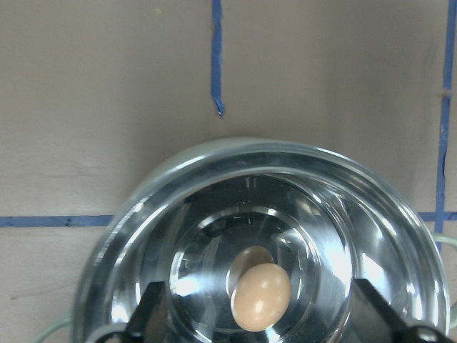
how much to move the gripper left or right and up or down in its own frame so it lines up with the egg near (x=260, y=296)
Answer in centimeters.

right 1.1 and down 5.2

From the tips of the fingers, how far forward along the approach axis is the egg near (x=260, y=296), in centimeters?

9.6

